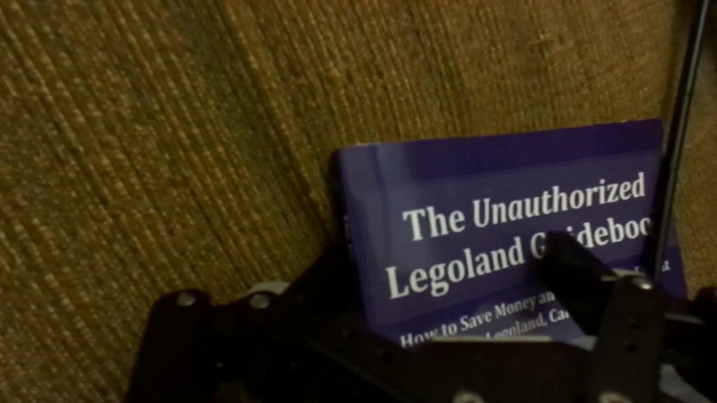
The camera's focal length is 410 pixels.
[request] How far is the purple book @ (504, 162) from me, looking through this camera?
[reply] 16 cm.
[request] how far behind the spot at pixel (31, 243), depth-wise, is the spot at pixel (493, 135)?
[reply] 5 cm.
[request] depth of the spot at pixel (124, 253)
[reply] 11 cm.
